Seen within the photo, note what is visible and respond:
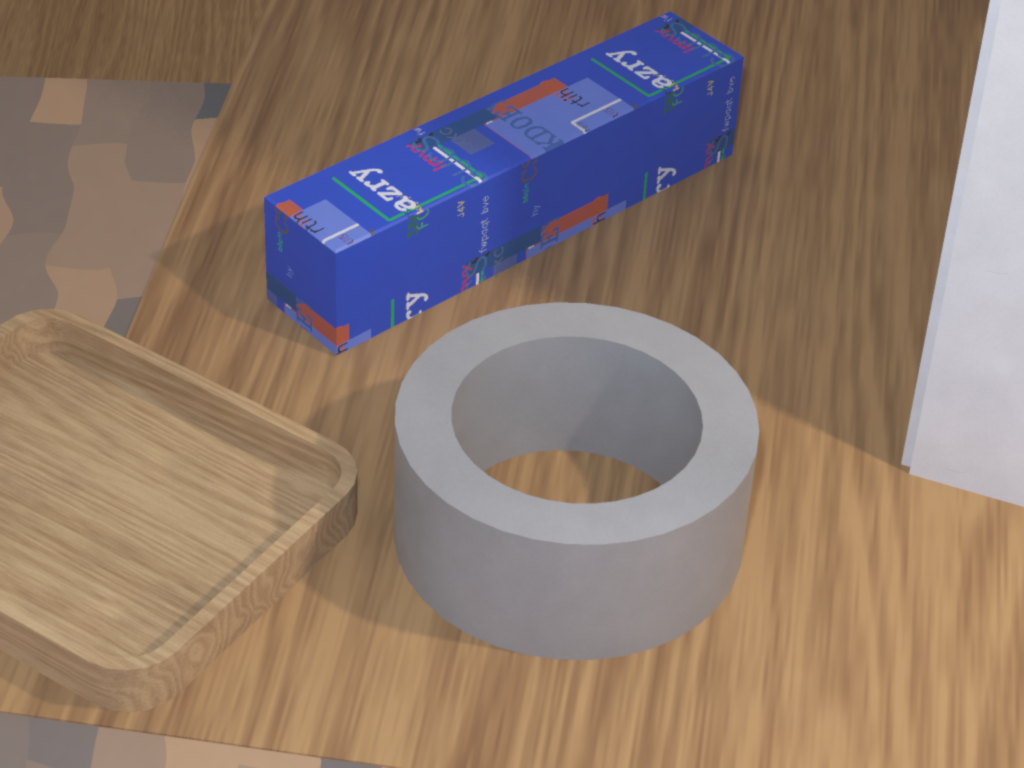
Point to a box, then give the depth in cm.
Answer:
[498,180], 85.5 cm

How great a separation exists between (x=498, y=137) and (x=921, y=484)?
190 mm

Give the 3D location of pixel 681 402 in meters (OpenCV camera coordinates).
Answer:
(0.052, 0.006, 0.776)

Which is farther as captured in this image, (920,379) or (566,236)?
(566,236)

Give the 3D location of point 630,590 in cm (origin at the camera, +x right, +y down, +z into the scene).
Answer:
(3.4, 6.0, 72.9)

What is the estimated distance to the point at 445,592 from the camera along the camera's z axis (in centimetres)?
74.8

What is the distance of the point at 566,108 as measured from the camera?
88.4 cm

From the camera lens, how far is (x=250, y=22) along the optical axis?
2.352 m

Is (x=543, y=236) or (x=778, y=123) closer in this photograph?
(x=543, y=236)

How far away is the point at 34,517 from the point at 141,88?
242 millimetres

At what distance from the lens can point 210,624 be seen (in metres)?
0.728

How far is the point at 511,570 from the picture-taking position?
0.725m

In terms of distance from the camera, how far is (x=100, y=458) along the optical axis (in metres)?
0.799

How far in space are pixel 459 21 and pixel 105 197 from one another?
17.8 centimetres

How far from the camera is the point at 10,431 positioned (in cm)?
80.7

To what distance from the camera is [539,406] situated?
0.801m

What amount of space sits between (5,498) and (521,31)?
32.6 cm
